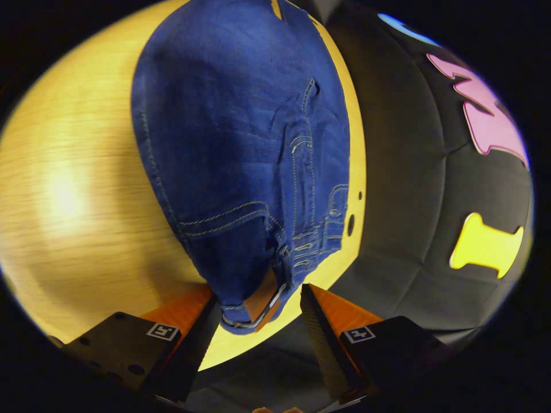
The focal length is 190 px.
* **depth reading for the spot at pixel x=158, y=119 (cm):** 7.6
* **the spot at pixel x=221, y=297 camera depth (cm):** 10.6
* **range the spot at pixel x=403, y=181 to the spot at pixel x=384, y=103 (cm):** 24.8
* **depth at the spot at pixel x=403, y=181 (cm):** 39.7
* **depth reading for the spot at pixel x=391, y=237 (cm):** 44.7
